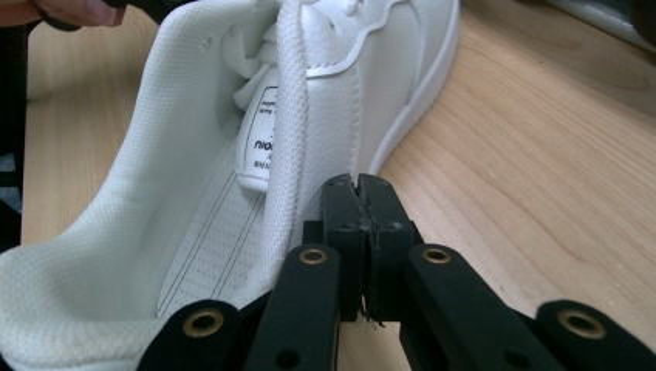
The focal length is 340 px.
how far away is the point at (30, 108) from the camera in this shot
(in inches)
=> 11.2 in.
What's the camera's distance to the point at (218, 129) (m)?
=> 0.179 m.
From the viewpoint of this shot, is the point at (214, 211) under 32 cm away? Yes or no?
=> Yes.
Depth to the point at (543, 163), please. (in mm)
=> 162 mm.
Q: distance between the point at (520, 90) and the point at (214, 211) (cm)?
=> 18.1 cm.
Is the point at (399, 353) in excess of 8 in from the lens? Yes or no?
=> No.
